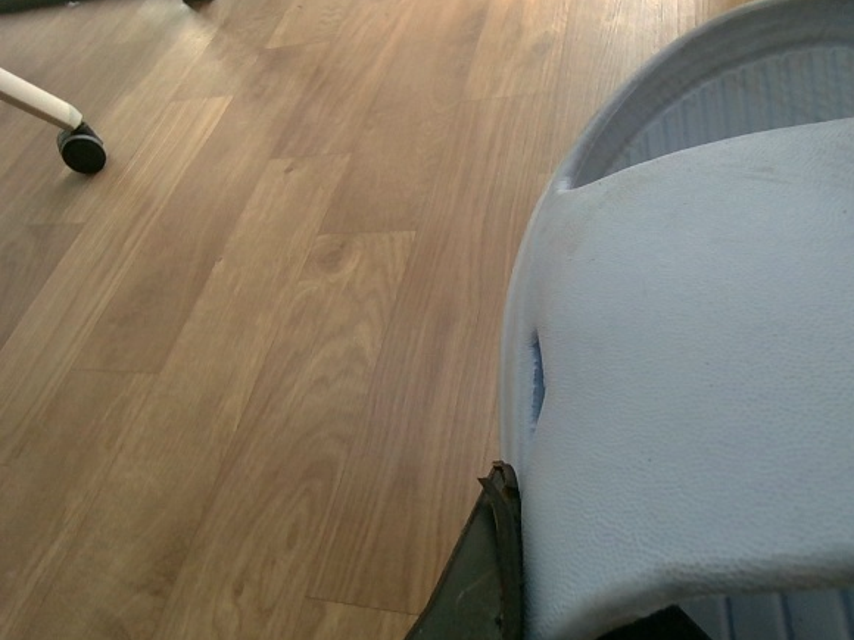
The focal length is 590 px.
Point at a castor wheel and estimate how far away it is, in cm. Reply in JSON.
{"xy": [80, 146], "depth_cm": 84.3}
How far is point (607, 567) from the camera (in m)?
0.064
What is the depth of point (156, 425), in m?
0.554
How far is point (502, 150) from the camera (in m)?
0.627
